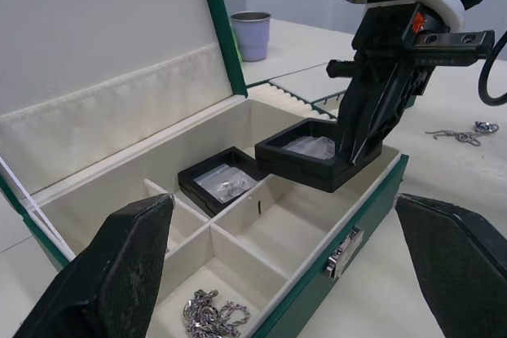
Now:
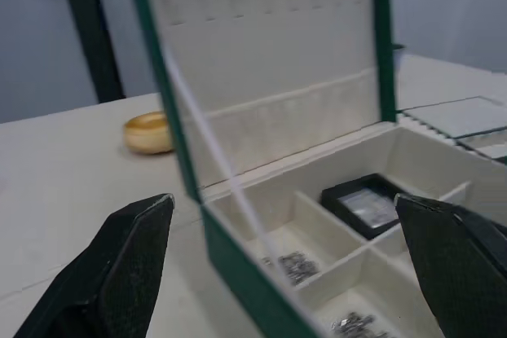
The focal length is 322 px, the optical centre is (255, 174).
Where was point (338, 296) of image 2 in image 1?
[190, 276]
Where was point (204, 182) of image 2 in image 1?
[28, 189]
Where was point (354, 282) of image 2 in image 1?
[204, 259]
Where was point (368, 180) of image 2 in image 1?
[225, 155]
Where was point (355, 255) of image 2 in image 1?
[195, 236]
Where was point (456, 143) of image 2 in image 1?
[312, 108]
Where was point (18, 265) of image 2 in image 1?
out of view
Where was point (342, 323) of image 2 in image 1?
[189, 304]
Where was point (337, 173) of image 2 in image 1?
[189, 153]
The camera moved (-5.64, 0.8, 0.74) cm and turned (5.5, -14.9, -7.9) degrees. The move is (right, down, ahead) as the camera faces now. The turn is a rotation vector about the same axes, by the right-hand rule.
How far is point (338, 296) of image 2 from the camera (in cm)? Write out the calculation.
Same point in image 1: (190, 276)
Lens distortion: small
With the camera's turn undone = (190, 276) rotated by (-5.5, 14.9, 7.9) degrees = (258, 304)
Shift in x = 258 − 338 = -80 px
Pixels from centre = 258 − 255 = 3 px
Depth = (focal length × move right − pixels from centre × move ahead) ÷ shift = (322 × (-5.64) − 3 × 0.74) ÷ (-80) = (-1816.08 − 2.22) ÷ (-80) = -1818.3 ÷ (-80) = 22.7 cm
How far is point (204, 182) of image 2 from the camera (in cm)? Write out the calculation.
Same point in image 1: (28, 189)
Lens distortion: small
With the camera's turn undone = (28, 189) rotated by (-5.5, 14.9, 7.9) degrees = (133, 194)
Shift in x = 133 − 204 = -71 px
Pixels from centre = 133 − 255 = -122 px
Depth = (focal length × move right − pixels from centre × move ahead) ÷ shift = (322 × (-5.64) − (-122) × 0.74) ÷ (-71) = (-1816.08 − (-90.28)) ÷ (-71) = -1725.8 ÷ (-71) = 24.3 cm
